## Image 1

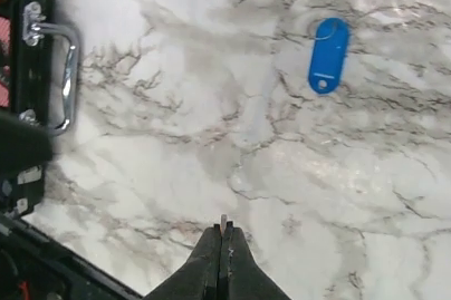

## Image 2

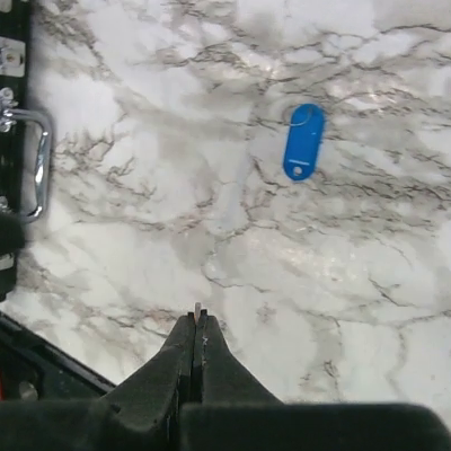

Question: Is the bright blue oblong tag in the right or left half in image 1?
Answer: Right.

